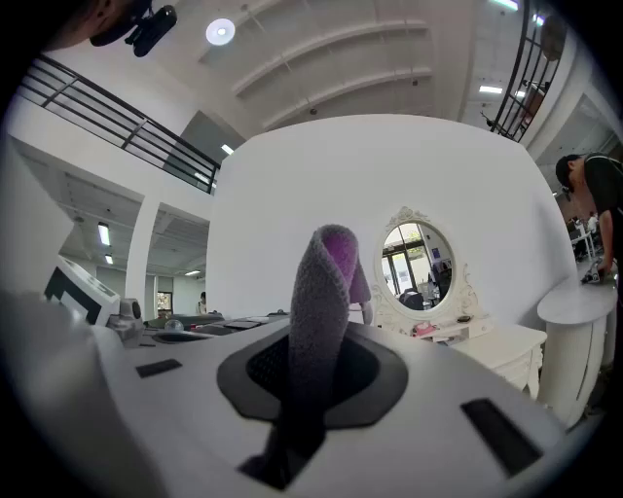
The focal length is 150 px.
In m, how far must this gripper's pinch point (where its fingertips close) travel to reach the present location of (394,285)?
0.910

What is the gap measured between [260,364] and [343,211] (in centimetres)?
108.5

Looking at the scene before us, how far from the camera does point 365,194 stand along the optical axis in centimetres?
101.5

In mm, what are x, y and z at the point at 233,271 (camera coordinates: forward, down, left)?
(1447, 247, 861)

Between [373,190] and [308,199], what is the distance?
21.03 inches

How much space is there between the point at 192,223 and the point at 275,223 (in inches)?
63.38

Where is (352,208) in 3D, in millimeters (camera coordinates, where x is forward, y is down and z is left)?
(1036, -295, -286)

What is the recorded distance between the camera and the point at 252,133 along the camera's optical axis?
325.3 cm

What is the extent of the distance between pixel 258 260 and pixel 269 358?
135.1cm

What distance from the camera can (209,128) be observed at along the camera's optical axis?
7.552 ft

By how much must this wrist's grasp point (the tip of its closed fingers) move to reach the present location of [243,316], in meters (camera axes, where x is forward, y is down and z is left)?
(1.167, 0.605, 0.670)

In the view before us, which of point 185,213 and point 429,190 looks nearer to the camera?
point 429,190

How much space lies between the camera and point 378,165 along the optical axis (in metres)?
1.015

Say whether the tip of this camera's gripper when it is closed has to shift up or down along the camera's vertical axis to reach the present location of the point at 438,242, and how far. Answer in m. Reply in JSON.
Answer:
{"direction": "up", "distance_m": 0.092}

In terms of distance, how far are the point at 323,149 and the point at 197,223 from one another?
206.0cm

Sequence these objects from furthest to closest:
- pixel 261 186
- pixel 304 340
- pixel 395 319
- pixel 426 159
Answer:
1. pixel 261 186
2. pixel 426 159
3. pixel 395 319
4. pixel 304 340

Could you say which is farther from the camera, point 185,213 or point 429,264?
point 185,213

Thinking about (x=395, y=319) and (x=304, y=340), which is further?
(x=395, y=319)

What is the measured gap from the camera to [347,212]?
3.443ft

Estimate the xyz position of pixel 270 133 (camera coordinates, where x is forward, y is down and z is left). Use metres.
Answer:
(1.818, -1.719, 0.651)

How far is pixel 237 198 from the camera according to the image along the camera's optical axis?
5.587 ft

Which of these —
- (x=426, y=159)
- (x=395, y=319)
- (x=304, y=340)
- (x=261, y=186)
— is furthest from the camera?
(x=261, y=186)

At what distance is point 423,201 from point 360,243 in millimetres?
529

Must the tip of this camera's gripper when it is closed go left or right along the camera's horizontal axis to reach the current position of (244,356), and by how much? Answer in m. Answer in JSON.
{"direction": "left", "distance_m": 0.026}

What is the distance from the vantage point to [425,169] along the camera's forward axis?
857 millimetres

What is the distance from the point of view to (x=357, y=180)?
3.486 ft

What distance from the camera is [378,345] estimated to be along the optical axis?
0.067 m
